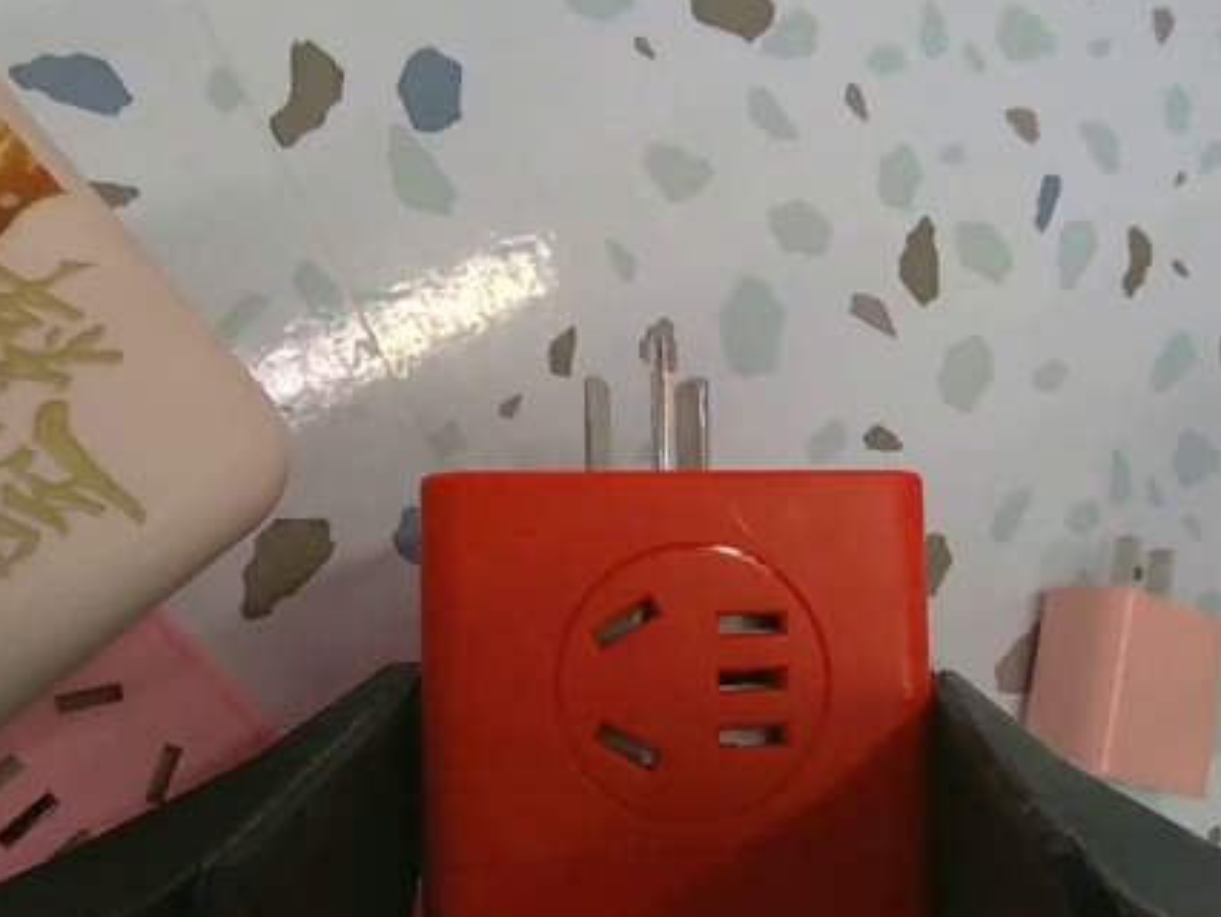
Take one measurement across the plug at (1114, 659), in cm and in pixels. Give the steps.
Real size ≈ 4.2 cm
Edge pixels: (1039, 647), (1220, 677)
Size in the image = √((1220 − 1039)² + (677 − 647)²) = 183 px
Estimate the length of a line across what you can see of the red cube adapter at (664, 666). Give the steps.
Real size ≈ 5.7 cm
Edge pixels: (425, 669), (927, 663)
Size in the image = √((927 − 425)² + (669 − 663)²) = 502 px
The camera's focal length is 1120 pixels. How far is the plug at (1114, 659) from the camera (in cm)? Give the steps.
Distance from the camera = focal length × real size ÷ size in the image = 1120 × 4.2 ÷ 183 = 25.7 cm
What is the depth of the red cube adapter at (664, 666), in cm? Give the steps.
Distance from the camera = focal length × real size ÷ size in the image = 1120 × 5.7 ÷ 502 = 12.7 cm
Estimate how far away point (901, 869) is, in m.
0.127
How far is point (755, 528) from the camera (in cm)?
12.8
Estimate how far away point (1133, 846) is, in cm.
8.6
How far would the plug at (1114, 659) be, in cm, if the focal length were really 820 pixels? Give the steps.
Distance from the camera = focal length × real size ÷ size in the image = 820 × 4.2 ÷ 183 = 18.8 cm
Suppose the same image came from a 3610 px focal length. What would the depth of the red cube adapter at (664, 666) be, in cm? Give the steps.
Distance from the camera = focal length × real size ÷ size in the image = 3610 × 5.7 ÷ 502 = 41.0 cm
